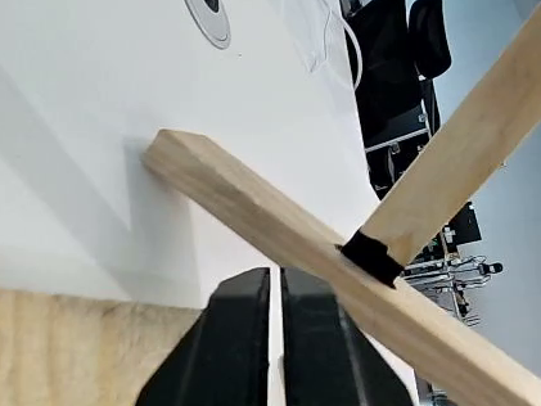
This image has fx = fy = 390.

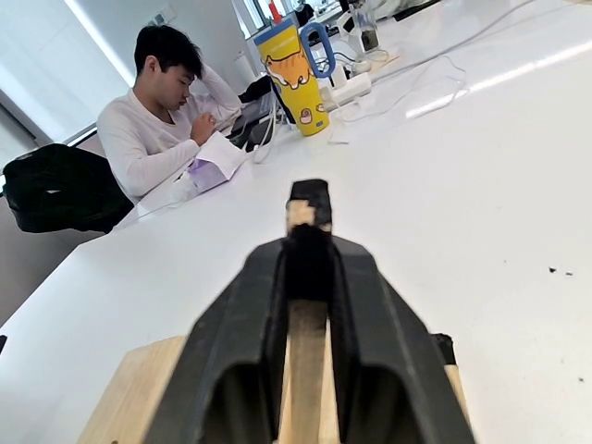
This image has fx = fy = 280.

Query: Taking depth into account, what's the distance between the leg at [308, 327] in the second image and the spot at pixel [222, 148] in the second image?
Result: approximately 67.1 cm
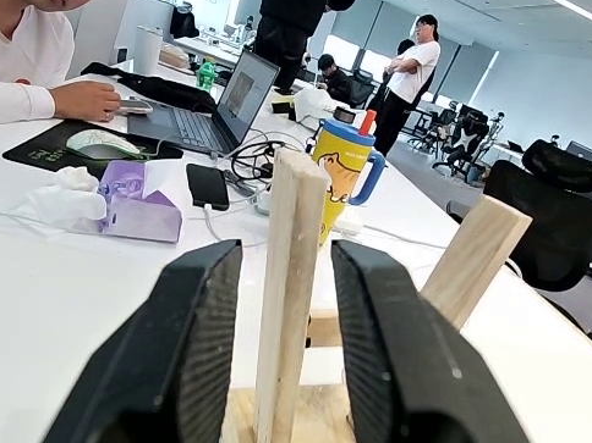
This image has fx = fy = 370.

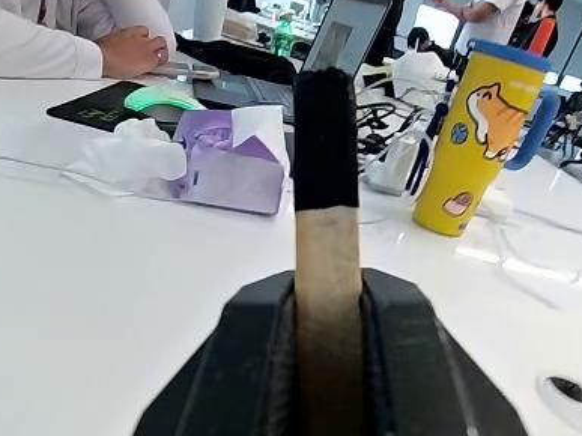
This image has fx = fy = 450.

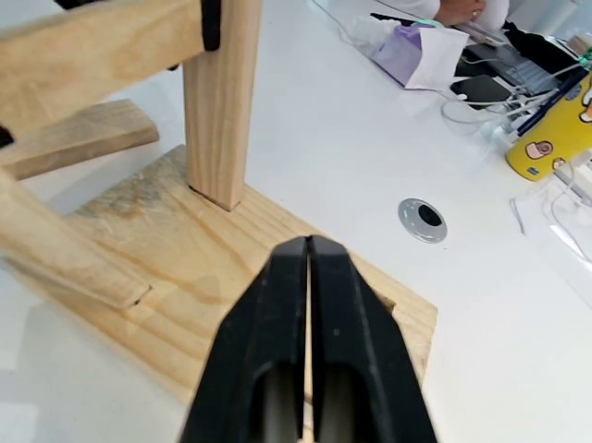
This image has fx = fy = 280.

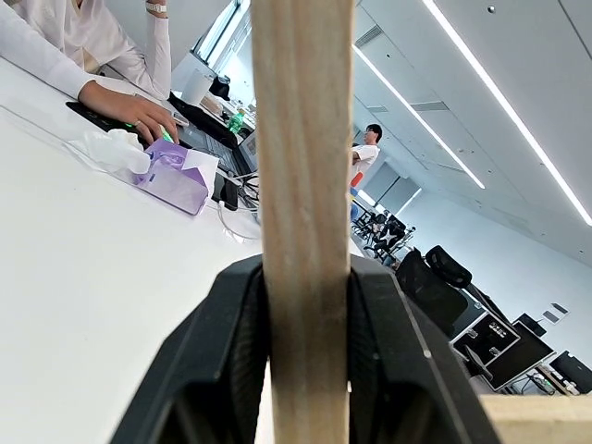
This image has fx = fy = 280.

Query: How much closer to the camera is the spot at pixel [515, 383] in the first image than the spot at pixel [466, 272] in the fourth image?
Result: 29.5 cm
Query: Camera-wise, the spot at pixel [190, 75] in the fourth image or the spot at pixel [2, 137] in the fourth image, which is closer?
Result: the spot at pixel [2, 137] in the fourth image
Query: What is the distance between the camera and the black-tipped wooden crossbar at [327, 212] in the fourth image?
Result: approximately 8.1 cm
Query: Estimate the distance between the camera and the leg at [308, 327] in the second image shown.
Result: approximately 9.6 cm
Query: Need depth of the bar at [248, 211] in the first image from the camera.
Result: approximately 16.8 cm
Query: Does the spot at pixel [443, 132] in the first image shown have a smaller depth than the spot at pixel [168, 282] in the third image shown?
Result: no
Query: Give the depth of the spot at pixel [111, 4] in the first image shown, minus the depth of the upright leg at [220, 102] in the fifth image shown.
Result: 4.4 cm
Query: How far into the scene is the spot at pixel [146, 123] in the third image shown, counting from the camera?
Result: approximately 91.8 cm
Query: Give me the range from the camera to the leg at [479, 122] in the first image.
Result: approximately 15.2 cm
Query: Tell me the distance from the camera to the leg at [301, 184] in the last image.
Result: approximately 6.9 cm
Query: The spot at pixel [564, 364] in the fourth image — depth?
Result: approximately 34.2 cm
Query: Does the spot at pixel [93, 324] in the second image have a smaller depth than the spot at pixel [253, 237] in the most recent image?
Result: yes
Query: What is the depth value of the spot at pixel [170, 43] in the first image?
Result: approximately 24.1 cm
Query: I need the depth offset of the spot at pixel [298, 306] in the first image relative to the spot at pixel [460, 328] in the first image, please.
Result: approximately -10.1 cm
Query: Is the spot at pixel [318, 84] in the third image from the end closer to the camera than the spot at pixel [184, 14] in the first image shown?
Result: yes
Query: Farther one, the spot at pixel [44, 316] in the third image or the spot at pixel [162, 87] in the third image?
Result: the spot at pixel [162, 87] in the third image
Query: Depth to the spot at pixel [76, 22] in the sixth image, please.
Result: approximately 67.8 cm
